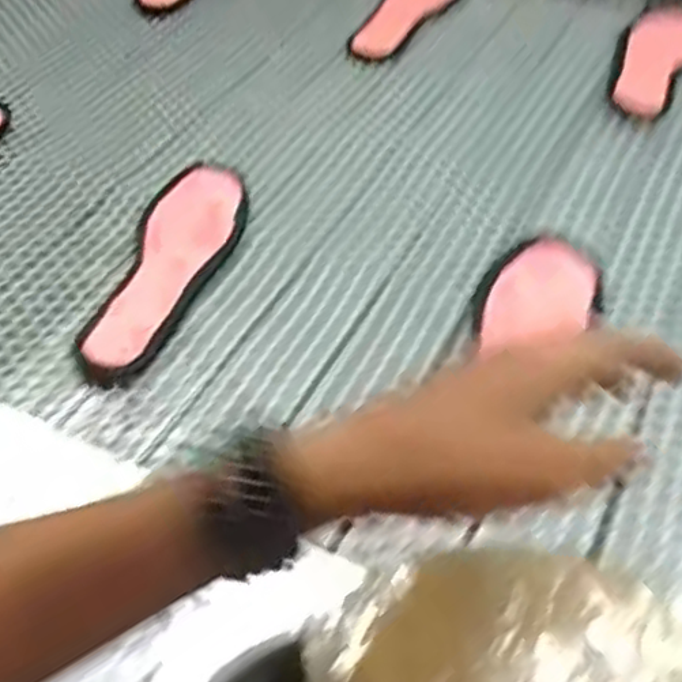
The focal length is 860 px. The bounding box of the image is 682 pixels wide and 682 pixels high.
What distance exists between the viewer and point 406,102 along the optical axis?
852mm

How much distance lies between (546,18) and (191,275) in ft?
1.837

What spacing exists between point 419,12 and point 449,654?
0.802 m

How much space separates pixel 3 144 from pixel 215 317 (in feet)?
1.046

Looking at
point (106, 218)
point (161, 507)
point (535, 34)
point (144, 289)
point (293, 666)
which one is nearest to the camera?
point (161, 507)

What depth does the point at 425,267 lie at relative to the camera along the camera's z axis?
2.177ft

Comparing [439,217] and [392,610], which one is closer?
[392,610]

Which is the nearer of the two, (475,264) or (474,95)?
(475,264)

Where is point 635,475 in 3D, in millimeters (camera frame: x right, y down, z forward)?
(174, 80, 532)

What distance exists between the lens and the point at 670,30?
0.936m

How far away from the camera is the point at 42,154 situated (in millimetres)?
797

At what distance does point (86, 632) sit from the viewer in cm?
29.1

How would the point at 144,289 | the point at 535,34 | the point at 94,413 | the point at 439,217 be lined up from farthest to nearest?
1. the point at 535,34
2. the point at 439,217
3. the point at 144,289
4. the point at 94,413

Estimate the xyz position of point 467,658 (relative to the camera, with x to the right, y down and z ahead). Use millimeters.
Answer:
(51, 130, 360)

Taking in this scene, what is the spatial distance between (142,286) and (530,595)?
1.205ft

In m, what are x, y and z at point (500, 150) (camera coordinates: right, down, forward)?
(0.141, -0.171, 0.781)

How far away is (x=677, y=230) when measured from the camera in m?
0.703

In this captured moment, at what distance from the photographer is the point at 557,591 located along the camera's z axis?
0.384 meters

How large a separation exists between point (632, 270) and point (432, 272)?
152mm

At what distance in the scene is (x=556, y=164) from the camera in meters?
0.760

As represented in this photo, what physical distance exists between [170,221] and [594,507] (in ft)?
1.253

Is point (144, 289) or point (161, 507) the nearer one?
point (161, 507)

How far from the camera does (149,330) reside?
593 millimetres
